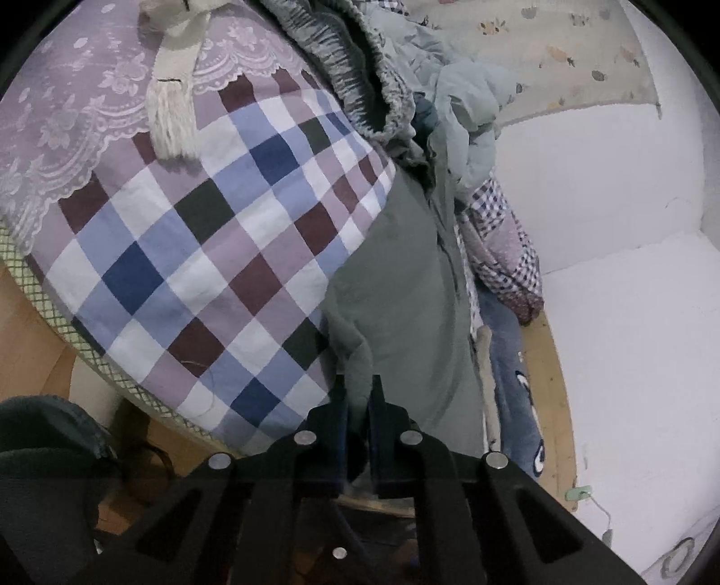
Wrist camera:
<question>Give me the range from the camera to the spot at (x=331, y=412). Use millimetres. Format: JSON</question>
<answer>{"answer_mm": 97}</answer>
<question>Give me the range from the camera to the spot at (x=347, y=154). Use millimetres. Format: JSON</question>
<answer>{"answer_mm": 187}</answer>
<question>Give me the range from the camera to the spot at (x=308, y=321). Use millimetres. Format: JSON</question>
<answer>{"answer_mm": 166}</answer>
